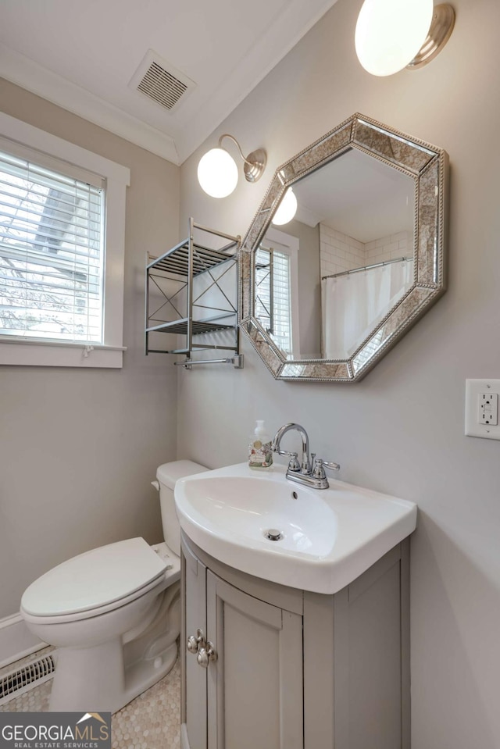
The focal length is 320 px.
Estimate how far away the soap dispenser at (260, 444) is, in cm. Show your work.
Edge pixels: (260, 419), (260, 468)
Physical size: about 17.4 cm
Size in the image = 468 - 419 = 49 px
Distance from the camera = focal length * physical size / size in the image = 320 * 17.4 / 49 = 113.6 cm
